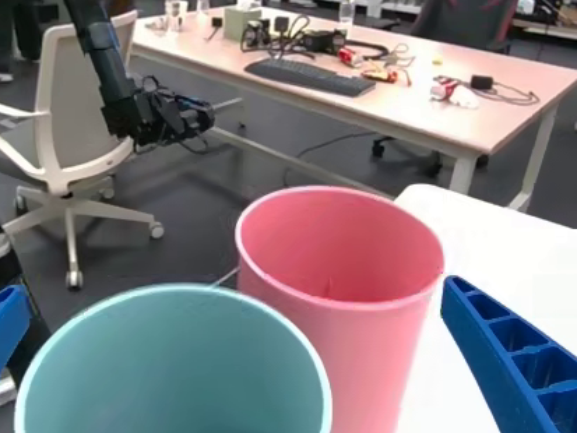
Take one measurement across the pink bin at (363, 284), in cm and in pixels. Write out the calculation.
True size ≈ 21.2 cm
Edges: (313, 187), (395, 431)
Size in the image = √((395 - 313)² + (431 - 187)²) = 257 px
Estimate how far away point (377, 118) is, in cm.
159.7
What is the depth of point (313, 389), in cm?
30.8
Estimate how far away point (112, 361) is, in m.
0.355
